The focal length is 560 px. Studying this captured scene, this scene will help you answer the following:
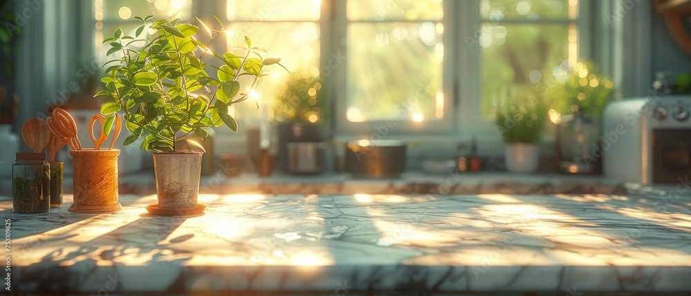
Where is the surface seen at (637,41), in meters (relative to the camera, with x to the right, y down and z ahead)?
(1.42, -0.52, 2.72)

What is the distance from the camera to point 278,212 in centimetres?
106

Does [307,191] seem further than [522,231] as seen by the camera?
Yes

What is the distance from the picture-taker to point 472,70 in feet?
9.82

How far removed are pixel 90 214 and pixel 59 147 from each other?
178 millimetres

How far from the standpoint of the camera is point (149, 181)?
2.24m

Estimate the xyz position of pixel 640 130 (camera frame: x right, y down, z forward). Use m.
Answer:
(1.16, -0.07, 2.19)

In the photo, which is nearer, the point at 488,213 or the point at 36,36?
the point at 488,213

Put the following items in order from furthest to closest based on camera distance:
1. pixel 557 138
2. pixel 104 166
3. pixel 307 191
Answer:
pixel 557 138, pixel 307 191, pixel 104 166

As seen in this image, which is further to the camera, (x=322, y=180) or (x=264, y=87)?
(x=264, y=87)

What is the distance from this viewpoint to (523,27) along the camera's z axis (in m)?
3.00

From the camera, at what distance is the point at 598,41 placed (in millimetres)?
2982

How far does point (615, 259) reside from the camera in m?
0.66

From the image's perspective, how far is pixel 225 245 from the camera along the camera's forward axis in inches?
28.6

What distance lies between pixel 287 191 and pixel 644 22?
192cm

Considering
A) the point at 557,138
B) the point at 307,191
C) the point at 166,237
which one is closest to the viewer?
the point at 166,237

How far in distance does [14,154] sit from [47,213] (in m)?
1.63

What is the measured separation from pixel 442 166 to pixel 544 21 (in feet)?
3.60

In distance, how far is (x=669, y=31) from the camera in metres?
2.75

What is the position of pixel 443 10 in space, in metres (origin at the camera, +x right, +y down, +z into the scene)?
(0.53, -0.74, 3.00)

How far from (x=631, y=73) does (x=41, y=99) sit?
2.91m

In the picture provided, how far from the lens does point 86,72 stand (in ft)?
9.52

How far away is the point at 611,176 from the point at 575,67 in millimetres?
598
